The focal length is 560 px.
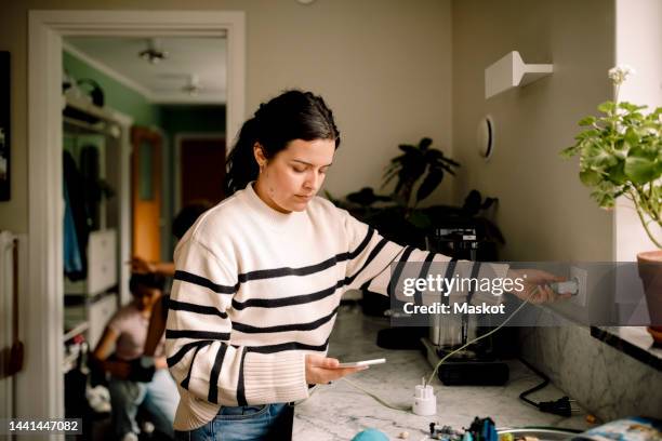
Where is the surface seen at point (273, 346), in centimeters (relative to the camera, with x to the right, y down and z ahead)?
(-12, 27, 121)

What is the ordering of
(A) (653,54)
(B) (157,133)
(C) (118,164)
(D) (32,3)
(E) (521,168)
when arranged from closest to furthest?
(A) (653,54) < (E) (521,168) < (D) (32,3) < (C) (118,164) < (B) (157,133)

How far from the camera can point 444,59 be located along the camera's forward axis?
8.13ft

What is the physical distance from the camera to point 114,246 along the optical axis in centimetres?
504

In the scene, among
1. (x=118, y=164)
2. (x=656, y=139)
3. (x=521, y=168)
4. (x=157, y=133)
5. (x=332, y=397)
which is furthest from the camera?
(x=157, y=133)

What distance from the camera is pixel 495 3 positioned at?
1.89 meters

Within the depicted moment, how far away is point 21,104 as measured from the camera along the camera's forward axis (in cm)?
244

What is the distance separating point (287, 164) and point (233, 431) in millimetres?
594

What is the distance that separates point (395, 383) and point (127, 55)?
417cm

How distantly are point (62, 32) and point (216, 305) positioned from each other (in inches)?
75.8

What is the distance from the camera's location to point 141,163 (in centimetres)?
614

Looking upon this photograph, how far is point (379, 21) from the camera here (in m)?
2.46

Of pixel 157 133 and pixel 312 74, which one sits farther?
pixel 157 133

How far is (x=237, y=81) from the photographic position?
7.88ft

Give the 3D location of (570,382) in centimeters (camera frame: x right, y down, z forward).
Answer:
(55, 37, 129)

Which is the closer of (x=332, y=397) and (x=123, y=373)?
(x=332, y=397)

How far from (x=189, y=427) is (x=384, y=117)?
64.7 inches

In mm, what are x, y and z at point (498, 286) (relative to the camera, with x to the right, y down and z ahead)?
(425, 169, 1437)

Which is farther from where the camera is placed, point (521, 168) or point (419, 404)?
point (521, 168)

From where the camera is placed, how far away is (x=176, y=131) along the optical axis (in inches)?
298

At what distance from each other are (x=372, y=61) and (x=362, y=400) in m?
1.60

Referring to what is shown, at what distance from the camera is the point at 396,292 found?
4.88 ft

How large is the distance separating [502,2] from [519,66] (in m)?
0.47
